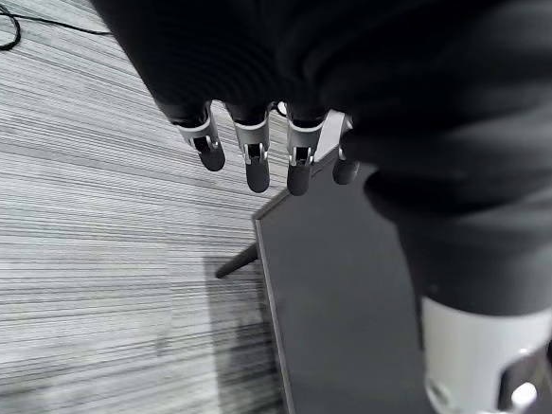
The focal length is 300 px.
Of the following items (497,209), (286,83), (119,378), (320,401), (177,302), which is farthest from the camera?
(177,302)

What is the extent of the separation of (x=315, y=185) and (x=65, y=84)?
0.605 meters

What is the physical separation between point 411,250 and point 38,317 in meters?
0.592

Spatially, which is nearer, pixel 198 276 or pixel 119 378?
pixel 119 378

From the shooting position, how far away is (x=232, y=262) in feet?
2.021

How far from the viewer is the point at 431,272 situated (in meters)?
0.059

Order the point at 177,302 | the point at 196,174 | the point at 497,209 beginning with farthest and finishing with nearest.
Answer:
the point at 196,174
the point at 177,302
the point at 497,209

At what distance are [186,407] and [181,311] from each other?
17.3cm

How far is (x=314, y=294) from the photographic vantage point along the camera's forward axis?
39.2cm

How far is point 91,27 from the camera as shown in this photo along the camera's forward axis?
757 millimetres

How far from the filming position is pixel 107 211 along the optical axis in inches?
23.41

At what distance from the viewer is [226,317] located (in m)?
0.637

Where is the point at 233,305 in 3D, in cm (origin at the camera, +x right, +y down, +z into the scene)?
(-9.8, 22.7, 65.9)

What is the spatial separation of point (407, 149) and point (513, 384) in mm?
58

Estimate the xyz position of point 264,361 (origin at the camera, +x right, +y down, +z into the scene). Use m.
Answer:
(-0.026, 0.350, 0.641)

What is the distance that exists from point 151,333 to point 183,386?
0.116 metres

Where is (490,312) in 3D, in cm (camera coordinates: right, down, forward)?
(4.1, 2.0, 5.3)

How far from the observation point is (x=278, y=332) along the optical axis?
445 mm

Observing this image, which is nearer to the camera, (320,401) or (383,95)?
(383,95)

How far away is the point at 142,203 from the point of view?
25.39 inches

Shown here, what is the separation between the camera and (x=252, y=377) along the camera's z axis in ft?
1.999

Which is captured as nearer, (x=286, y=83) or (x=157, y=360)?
(x=286, y=83)

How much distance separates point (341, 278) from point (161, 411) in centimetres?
41.1
